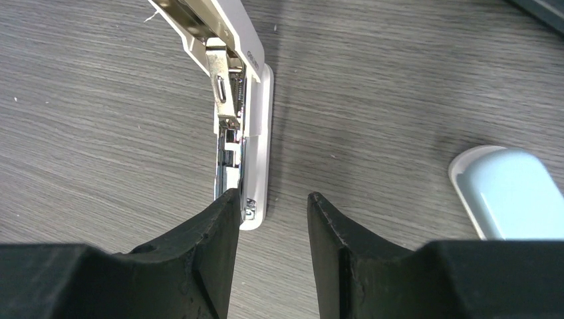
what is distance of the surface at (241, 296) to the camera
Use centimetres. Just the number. 20.6
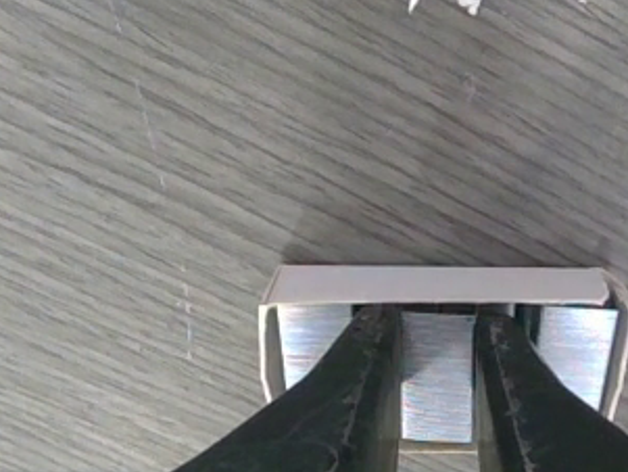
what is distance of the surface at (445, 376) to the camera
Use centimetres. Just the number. 15.3
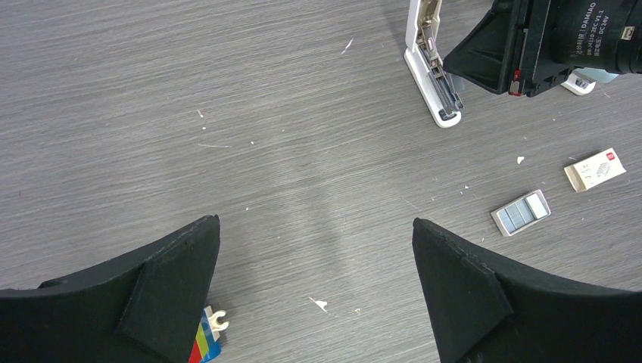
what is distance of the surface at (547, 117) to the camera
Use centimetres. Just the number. 38.6
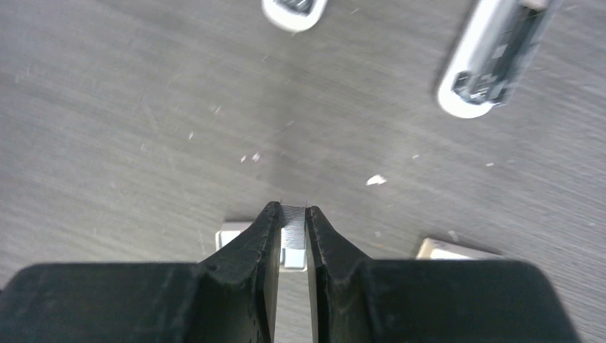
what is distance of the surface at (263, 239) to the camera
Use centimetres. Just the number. 9.8
